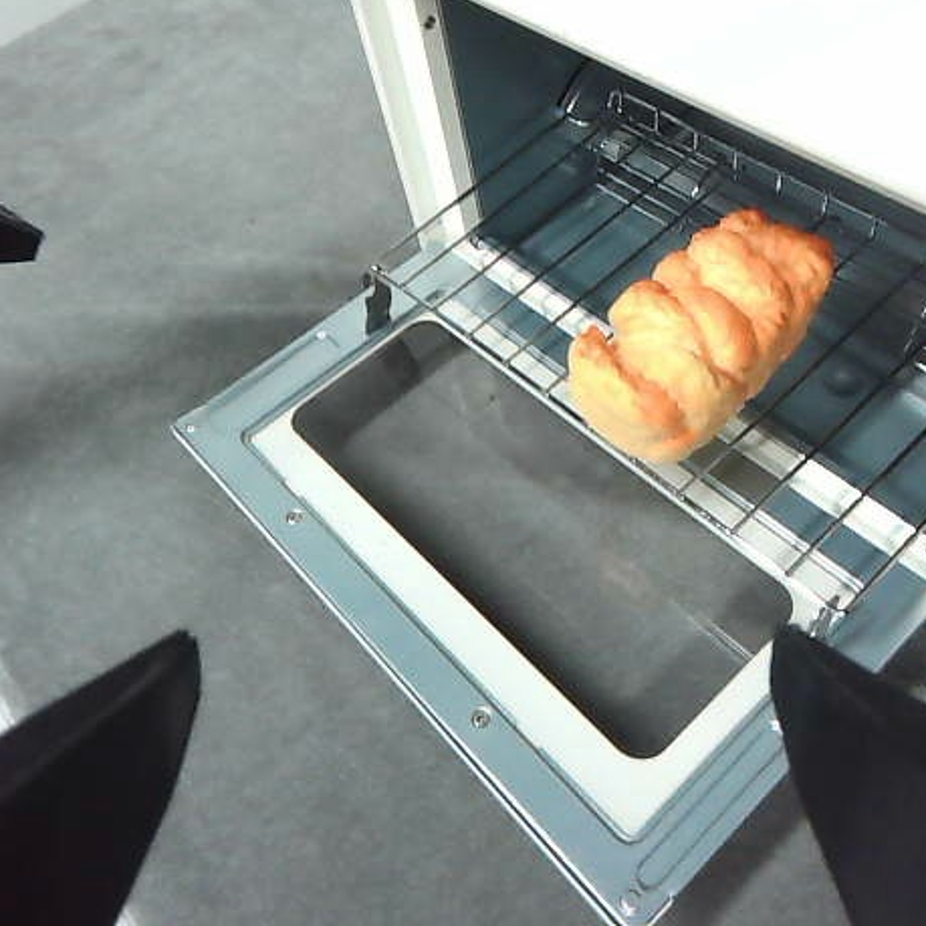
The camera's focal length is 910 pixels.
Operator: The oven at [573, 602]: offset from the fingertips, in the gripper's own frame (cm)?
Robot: Move 3.9 centimeters to the right, 13.8 centimeters down and 24.0 centimeters forward.
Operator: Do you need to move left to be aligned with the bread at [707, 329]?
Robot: no
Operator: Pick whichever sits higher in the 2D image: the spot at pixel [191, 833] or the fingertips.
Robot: The fingertips are higher in the 2D image.
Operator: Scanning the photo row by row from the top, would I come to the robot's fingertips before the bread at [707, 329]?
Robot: No.
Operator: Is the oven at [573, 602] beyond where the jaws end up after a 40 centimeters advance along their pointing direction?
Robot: no
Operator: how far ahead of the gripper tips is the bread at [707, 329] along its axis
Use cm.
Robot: Approx. 21.2 centimeters.
